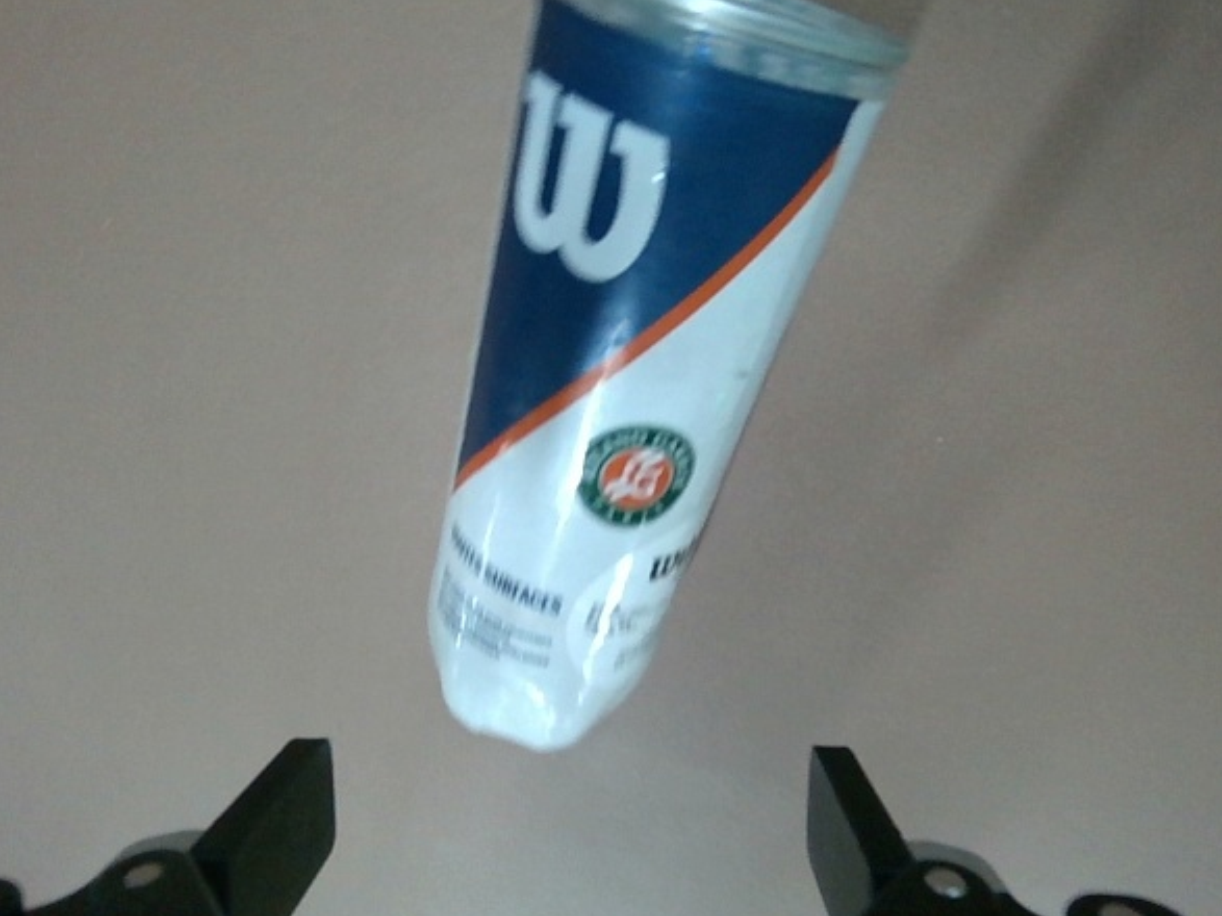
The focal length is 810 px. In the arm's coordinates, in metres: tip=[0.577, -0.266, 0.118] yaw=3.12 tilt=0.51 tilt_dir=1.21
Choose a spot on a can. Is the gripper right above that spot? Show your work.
Can: pixel (696, 113)
Where the gripper would land: (622, 607)
Error right in the picture ~ 0.016 m
Error up in the picture ~ 0.120 m
Picture right, in the arm's axes = (cos(yaw), sin(yaw)) = (cos(3.12), sin(3.12)) = (-1.000, 0.022)
Picture up, in the arm's axes = (-sin(yaw), cos(yaw)) = (-0.022, -1.000)
Move = error right * picture right + error up * picture up = 0.016 * (-1.000, 0.022) + 0.120 * (-0.022, -1.000) = (-0.019, -0.120) m
Goal = tip + move = (0.577, -0.266) + (-0.019, -0.120) = (0.558, -0.386) m
Distance to move = sqrt((-0.019)**2 + (-0.120)**2) = 0.121 m
Lined up (within 0.02 m)? 0.121 >= 0.02, so no
